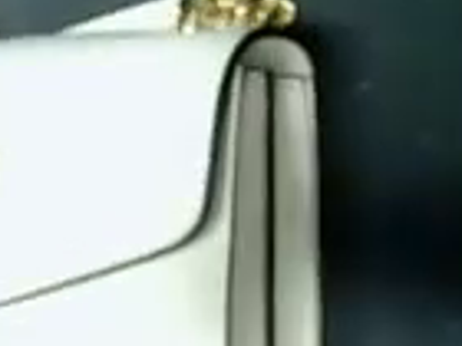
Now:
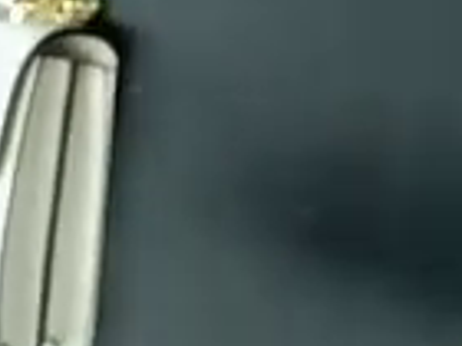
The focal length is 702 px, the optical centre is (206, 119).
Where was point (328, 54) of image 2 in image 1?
out of view
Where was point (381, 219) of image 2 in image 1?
out of view
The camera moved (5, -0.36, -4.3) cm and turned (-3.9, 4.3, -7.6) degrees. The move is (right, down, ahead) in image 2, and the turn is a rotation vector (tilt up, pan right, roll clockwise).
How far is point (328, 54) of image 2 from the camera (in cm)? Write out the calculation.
Same point in image 1: out of view, so can't triangulate
Depth ≈ 20.7 cm
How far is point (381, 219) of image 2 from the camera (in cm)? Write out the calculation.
Same point in image 1: out of view, so can't triangulate
Depth ≈ 19.7 cm
